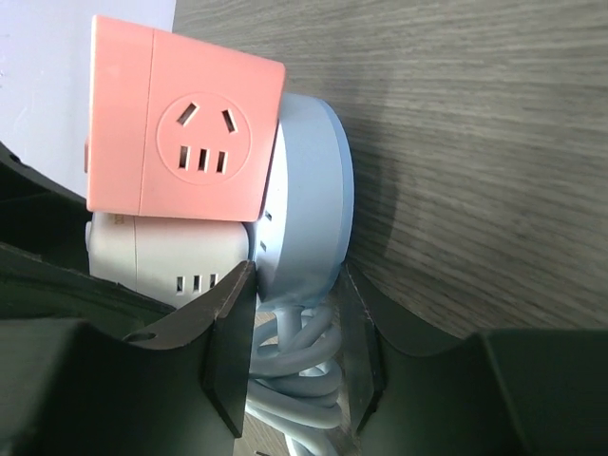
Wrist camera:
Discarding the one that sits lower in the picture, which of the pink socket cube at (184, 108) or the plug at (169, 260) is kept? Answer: The pink socket cube
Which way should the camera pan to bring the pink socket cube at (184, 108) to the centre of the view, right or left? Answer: Left
